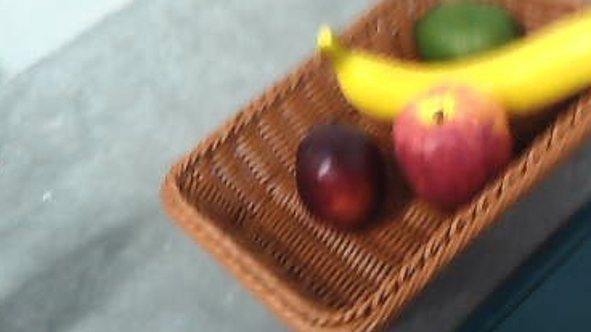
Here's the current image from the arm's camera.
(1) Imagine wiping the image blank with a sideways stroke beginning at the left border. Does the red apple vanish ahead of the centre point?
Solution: No.
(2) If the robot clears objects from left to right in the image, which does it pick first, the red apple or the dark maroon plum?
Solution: The dark maroon plum.
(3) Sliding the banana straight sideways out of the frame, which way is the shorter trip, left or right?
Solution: Right.
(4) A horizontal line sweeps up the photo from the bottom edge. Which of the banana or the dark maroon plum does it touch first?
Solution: The dark maroon plum.
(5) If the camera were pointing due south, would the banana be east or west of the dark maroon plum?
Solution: West.
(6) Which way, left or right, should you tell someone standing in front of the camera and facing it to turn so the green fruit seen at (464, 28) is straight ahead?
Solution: Left.
